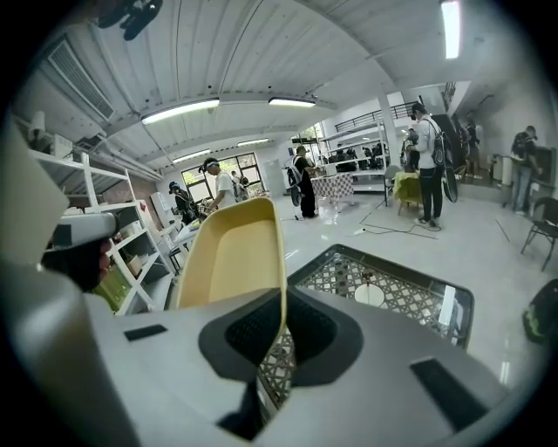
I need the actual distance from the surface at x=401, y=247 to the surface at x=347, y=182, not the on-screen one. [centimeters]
Looks like 179.8 cm.
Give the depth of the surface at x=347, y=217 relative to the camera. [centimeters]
Roughly 238.7 cm from the viewpoint.
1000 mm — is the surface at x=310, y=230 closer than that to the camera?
No.
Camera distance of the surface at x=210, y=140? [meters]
Around 3.233 m.
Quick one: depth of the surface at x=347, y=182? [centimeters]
Roughly 261.7 cm from the viewpoint.
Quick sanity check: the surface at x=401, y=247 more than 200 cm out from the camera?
No.
